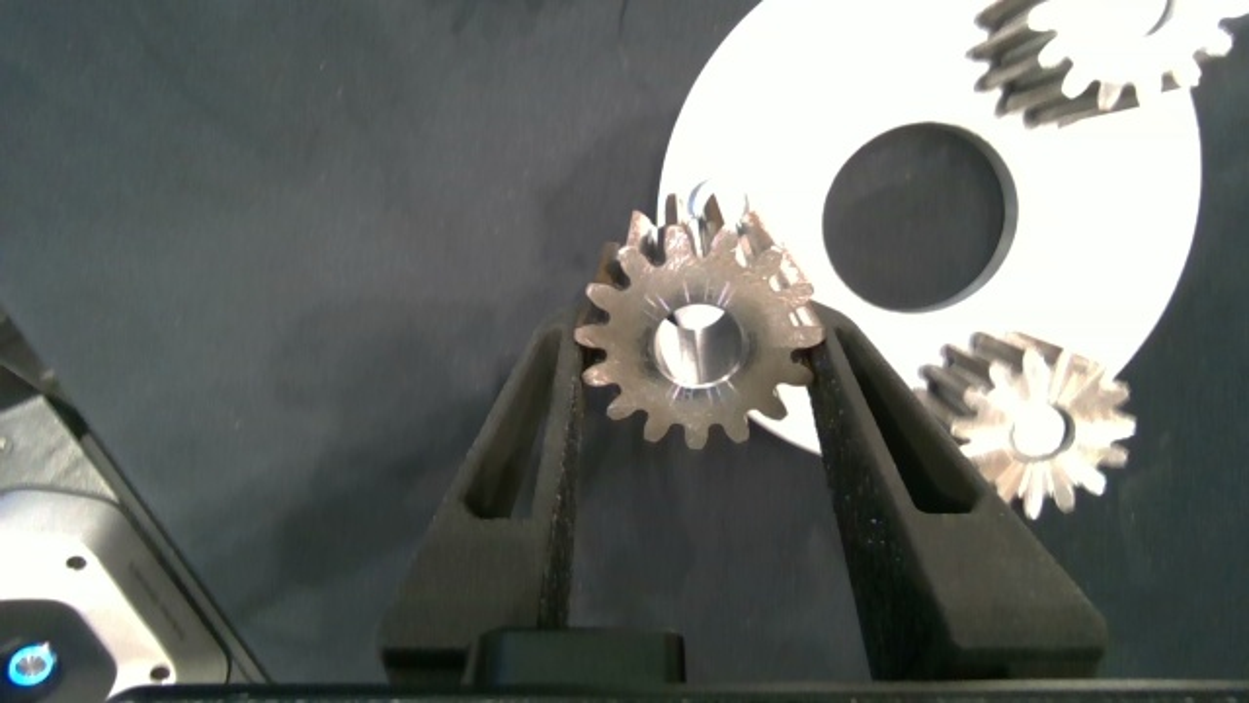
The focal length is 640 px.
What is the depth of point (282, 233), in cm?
18.8
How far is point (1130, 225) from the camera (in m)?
0.161
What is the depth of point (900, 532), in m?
0.075
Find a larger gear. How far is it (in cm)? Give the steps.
Location: (705, 301)
Edge pixels: (646, 418), (764, 229)
Size in pixels = sqrt((764 - 646)^2 + (418 - 229)^2) = 223 px
Actual size ≈ 3.8 cm
Depth = focal length * actual size / size in pixels = 640 * 3.8 / 223 = 10.9 cm
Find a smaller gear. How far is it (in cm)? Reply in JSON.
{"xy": [1025, 401], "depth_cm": 14.5}
